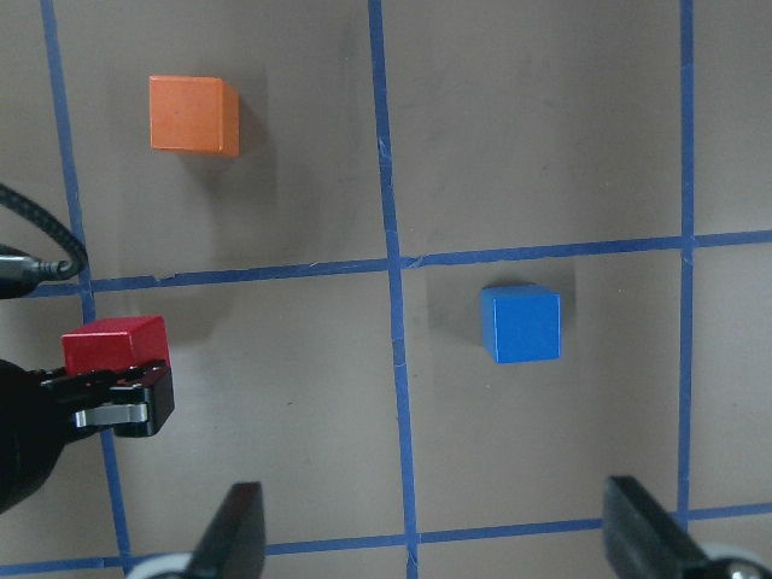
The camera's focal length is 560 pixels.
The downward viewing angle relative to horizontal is 81°.
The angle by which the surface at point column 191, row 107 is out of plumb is 89°.
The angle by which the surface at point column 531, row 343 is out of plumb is 89°.
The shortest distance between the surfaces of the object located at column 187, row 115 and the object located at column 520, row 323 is 21.1 cm.
